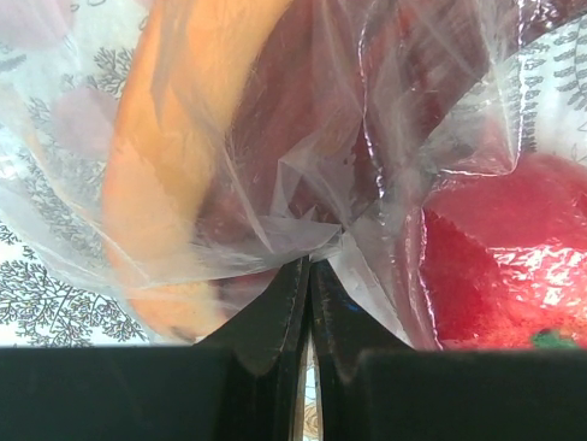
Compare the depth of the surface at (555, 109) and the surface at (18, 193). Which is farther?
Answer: the surface at (18, 193)
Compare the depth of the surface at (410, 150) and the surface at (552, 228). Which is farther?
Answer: the surface at (410, 150)
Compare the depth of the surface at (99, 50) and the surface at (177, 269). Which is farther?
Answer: the surface at (177, 269)
